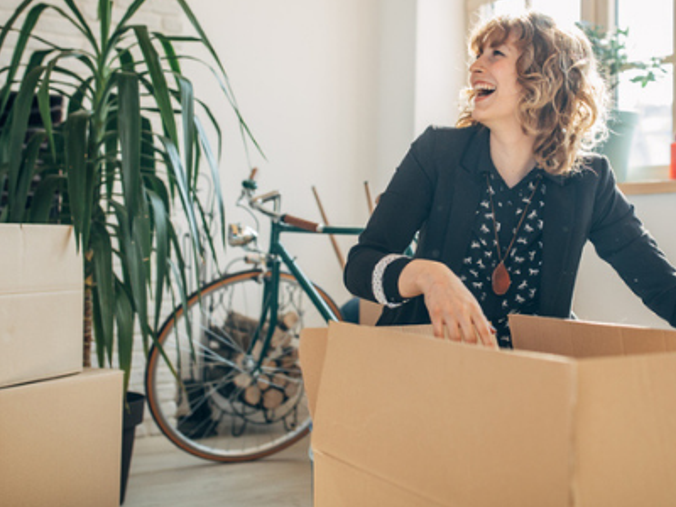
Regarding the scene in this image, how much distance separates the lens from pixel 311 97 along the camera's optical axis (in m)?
3.47

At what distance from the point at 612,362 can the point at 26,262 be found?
1.29 metres

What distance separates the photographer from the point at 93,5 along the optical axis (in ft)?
9.37

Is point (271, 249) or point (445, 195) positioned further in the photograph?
point (271, 249)

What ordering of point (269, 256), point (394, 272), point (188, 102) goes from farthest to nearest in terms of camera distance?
point (269, 256) > point (188, 102) > point (394, 272)

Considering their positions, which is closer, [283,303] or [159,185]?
[159,185]

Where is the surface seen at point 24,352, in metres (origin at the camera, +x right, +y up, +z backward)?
(-0.59, -0.19, -1.51)

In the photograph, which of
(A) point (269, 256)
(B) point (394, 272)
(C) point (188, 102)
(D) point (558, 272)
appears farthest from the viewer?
(A) point (269, 256)

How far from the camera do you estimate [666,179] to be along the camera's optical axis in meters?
2.72

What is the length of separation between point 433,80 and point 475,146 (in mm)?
2075

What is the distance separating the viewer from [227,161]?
3.23 meters

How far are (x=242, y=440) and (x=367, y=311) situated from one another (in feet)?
4.13

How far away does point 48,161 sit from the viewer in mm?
1989

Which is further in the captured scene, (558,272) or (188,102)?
(188,102)

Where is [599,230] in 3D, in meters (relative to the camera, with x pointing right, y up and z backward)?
(0.50, 0.04, -1.47)

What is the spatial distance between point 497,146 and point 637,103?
1.64 m

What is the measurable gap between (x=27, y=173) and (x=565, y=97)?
1.19 meters

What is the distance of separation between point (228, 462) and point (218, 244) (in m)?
0.88

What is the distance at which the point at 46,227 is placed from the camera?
153 cm

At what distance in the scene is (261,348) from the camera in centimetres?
285

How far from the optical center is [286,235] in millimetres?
3361

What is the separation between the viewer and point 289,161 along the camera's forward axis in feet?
11.1

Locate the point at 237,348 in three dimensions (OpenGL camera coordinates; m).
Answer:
(-0.36, -0.34, -2.82)
